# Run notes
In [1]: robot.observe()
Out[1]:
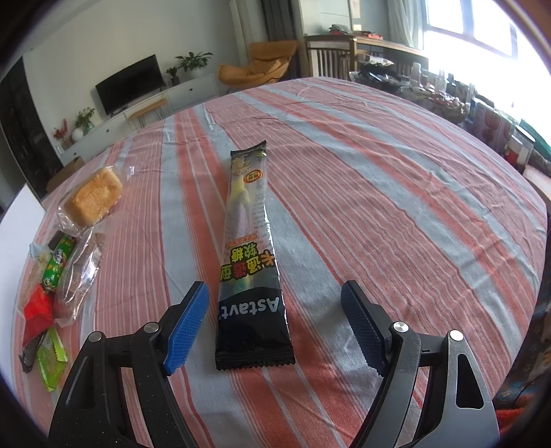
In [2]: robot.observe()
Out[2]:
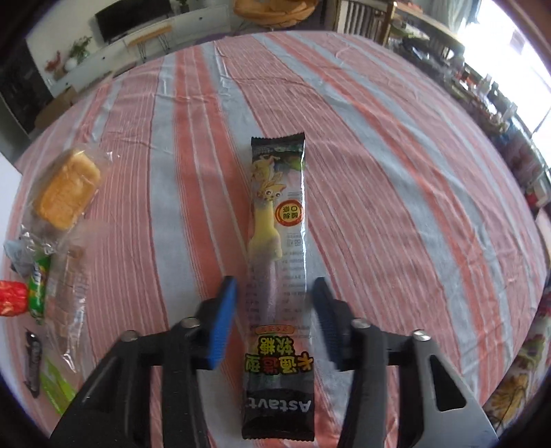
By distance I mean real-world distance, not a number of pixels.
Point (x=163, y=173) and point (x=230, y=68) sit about 20.1 cm from each other.
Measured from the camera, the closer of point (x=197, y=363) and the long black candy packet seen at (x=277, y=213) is point (x=197, y=363).
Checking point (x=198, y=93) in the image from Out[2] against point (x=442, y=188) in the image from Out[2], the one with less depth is point (x=442, y=188) in the image from Out[2].
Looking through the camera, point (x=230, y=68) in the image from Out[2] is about 24.1 cm away.
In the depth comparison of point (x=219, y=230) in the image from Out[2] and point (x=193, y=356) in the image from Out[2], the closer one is point (x=193, y=356) in the image from Out[2].
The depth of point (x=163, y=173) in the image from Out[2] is 16.4 cm.
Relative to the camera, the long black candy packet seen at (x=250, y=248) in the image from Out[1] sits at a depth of 13.5 cm.
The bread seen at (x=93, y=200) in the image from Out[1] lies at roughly 18.0 cm from the camera.
